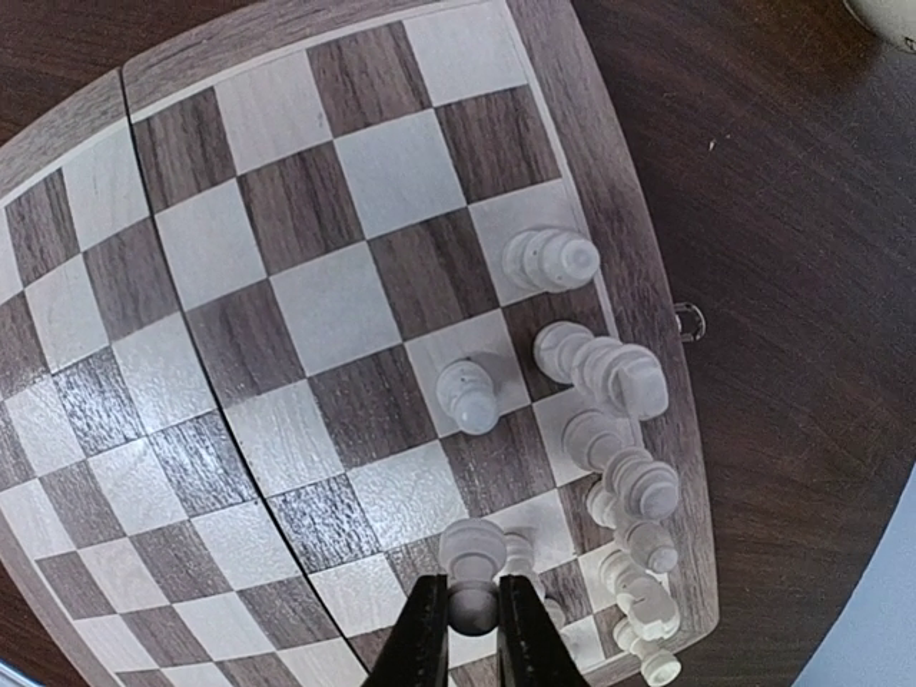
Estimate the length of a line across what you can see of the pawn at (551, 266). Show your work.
Real size ≈ 1.4 cm
Edges: (551, 229), (551, 291)
Size in the image = 291 − 229 = 62 px
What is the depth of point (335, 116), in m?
0.124
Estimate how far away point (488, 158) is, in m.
0.132
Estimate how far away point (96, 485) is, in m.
0.127
